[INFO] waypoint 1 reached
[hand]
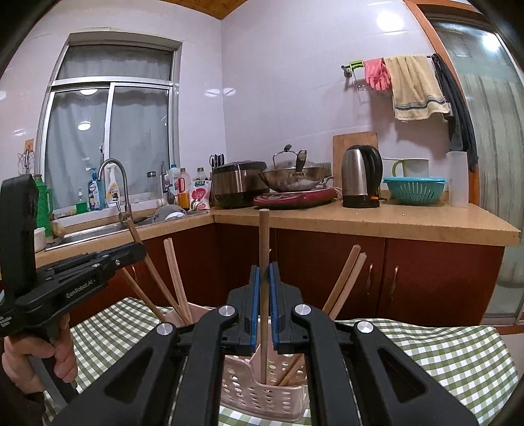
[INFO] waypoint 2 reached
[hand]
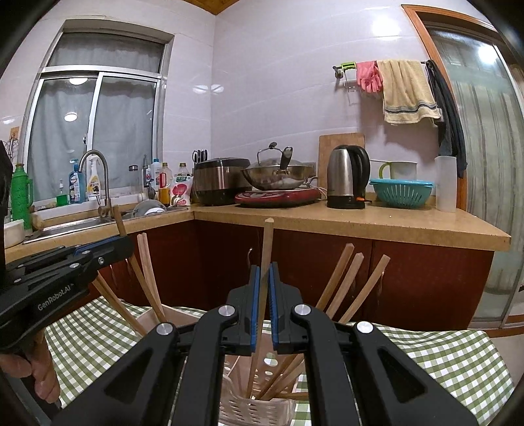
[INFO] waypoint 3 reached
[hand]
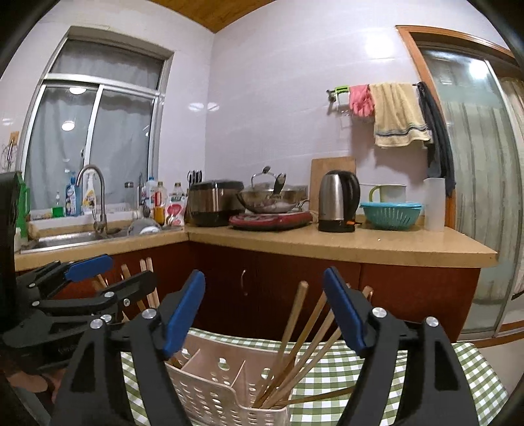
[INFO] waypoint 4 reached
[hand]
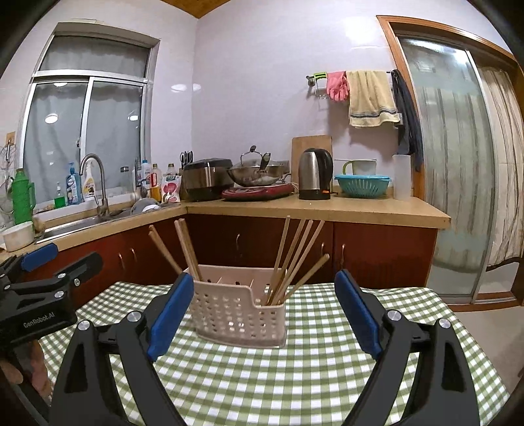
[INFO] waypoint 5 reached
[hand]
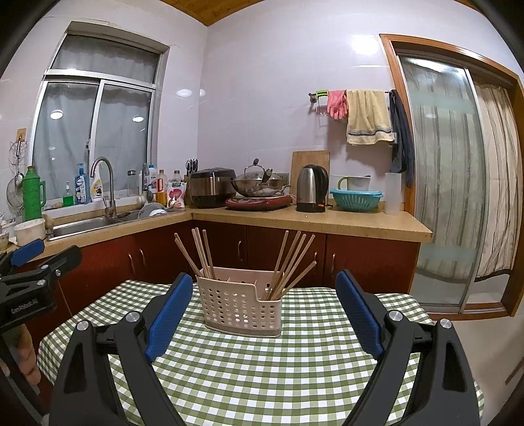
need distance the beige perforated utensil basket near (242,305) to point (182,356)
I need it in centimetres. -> 17.9
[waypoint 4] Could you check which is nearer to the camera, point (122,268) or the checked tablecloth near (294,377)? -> checked tablecloth near (294,377)
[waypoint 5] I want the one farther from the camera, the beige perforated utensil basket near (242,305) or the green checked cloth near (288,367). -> beige perforated utensil basket
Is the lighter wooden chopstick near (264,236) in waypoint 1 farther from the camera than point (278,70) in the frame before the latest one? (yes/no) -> No
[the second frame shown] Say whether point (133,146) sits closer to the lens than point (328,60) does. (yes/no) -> No
